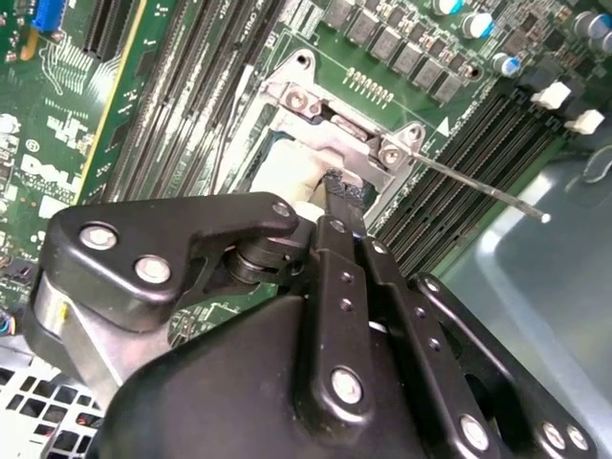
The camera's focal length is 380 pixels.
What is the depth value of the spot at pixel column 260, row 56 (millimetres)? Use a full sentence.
The spot at pixel column 260, row 56 lies at roughly 144 mm from the camera.
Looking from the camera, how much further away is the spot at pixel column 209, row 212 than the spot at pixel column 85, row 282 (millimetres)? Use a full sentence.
The spot at pixel column 209, row 212 is farther from the camera than the spot at pixel column 85, row 282 by 29 mm.
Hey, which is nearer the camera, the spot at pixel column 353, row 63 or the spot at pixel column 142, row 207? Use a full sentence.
Between the spot at pixel column 353, row 63 and the spot at pixel column 142, row 207, the one more in the foreground is the spot at pixel column 142, row 207.
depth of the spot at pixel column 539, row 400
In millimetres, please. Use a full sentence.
The depth at the spot at pixel column 539, row 400 is 89 mm.
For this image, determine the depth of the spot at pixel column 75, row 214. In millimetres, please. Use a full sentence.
Measured from the camera, the spot at pixel column 75, row 214 is 70 mm away.
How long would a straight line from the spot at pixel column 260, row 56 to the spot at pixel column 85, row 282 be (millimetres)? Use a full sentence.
Taking depth into account, the spot at pixel column 260, row 56 and the spot at pixel column 85, row 282 are 111 mm apart.
